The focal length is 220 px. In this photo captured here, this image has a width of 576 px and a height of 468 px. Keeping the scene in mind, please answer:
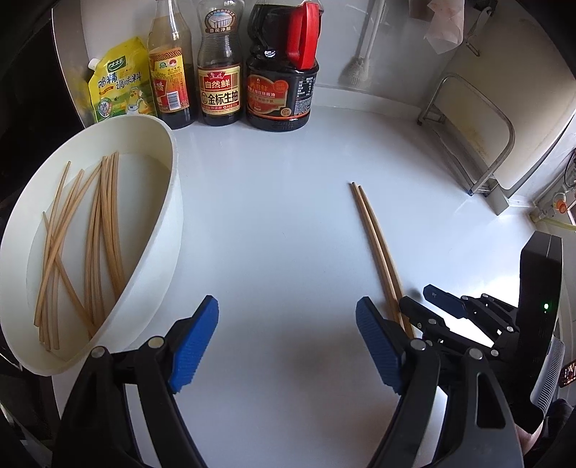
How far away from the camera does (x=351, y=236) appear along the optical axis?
0.750 feet

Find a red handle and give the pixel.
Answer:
[303,37]

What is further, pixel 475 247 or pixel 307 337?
pixel 475 247

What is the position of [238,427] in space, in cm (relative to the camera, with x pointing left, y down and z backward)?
(4.1, 15.3, -12.9)

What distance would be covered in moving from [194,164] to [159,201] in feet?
0.275

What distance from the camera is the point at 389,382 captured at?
6.7cm

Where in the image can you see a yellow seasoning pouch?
(119,90)

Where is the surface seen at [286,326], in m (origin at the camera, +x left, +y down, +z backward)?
(0.001, 0.073, -0.179)

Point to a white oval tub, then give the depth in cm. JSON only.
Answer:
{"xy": [169, 234], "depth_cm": 14.1}

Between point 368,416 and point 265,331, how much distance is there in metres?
0.127

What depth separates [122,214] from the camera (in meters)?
0.184

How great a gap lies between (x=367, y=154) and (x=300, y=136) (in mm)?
105

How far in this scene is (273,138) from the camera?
0.959 ft

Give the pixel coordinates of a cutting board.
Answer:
[479, 144]

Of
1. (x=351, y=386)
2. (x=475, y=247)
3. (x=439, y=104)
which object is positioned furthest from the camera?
(x=439, y=104)

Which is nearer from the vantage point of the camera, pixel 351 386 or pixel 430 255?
pixel 351 386

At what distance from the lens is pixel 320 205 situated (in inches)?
9.57

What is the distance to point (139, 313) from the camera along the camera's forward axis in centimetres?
12.1

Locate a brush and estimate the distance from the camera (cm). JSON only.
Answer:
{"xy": [360, 72], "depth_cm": 29.1}

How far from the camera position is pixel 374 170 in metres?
0.286

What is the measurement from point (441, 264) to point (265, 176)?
24.5 centimetres

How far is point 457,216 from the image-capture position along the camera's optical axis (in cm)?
27.1
